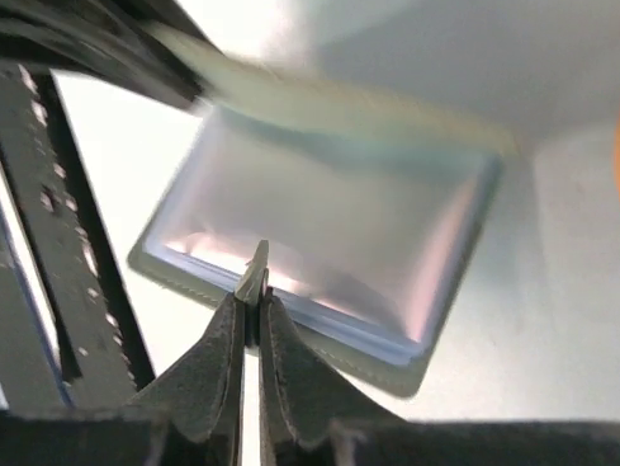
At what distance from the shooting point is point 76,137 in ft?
0.851

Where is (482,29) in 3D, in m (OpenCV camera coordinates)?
(0.052, -0.062, 0.174)

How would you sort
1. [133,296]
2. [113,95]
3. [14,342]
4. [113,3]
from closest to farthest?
[113,3], [113,95], [133,296], [14,342]

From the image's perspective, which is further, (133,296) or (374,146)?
(133,296)

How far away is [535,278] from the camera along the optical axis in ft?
0.603

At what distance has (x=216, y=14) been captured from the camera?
0.212m

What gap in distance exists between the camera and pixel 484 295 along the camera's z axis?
192mm

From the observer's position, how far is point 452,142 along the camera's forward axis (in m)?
0.164

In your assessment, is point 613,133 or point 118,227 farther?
point 118,227

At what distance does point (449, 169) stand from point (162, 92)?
8.4 cm

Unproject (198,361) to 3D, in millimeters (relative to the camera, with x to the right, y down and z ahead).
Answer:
(-20, 23, 94)

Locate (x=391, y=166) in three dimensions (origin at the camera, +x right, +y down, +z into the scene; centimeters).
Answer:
(2.4, -2.0, 16.7)

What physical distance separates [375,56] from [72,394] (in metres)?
0.246

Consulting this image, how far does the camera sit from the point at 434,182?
16.3cm

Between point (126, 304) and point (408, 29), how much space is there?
7.26 inches

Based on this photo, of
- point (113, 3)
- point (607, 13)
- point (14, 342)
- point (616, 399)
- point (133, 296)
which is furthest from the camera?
point (14, 342)

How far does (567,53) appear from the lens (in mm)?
166

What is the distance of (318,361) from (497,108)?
11.6cm

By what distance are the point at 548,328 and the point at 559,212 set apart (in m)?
0.038

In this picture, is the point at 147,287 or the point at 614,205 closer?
the point at 614,205

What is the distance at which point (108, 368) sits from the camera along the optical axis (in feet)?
0.928

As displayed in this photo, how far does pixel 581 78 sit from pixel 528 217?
44mm

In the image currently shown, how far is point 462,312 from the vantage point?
19.6 centimetres
